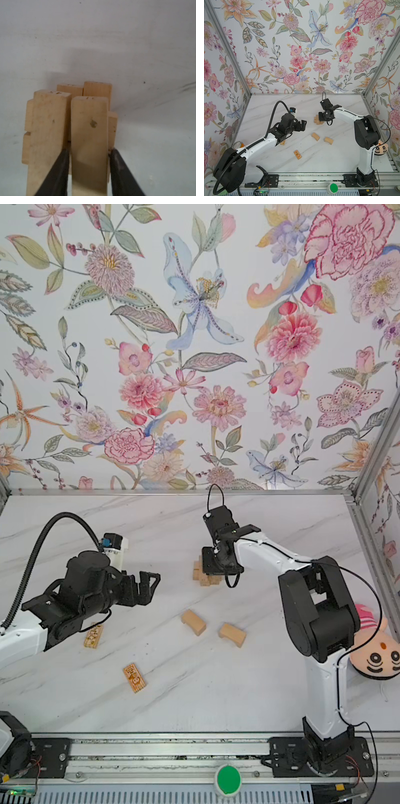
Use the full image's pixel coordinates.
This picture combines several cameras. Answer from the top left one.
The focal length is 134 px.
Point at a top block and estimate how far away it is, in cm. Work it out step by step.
Position in the image: (89, 124)
Opposite edges: (71, 151), (107, 151)
Size in pixels = 107 - 71 = 36 px
True size ~ 2.4 cm
Depth = focal length * true size / size in pixels = 134 * 2.4 / 36 = 8.9 cm
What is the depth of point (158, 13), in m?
0.119
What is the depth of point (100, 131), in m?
0.086
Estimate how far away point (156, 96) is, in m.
0.123
